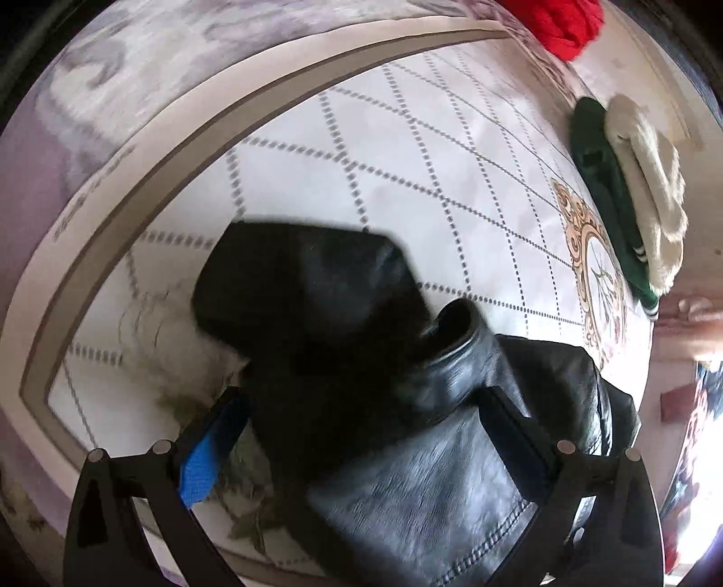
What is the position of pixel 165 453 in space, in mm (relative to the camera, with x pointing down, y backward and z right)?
(44, -58, -59)

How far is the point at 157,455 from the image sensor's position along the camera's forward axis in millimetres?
56

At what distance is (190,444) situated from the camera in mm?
65

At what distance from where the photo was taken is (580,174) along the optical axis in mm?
325

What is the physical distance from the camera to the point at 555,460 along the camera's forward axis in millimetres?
56

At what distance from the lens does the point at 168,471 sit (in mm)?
52

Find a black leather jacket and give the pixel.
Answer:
(406, 406)

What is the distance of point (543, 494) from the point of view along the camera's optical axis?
52mm

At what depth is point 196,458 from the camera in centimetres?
6.3

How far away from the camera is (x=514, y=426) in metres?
0.076

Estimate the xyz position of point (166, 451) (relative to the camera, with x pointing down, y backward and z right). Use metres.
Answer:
(0.043, -0.059, -0.059)

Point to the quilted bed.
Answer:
(406, 158)
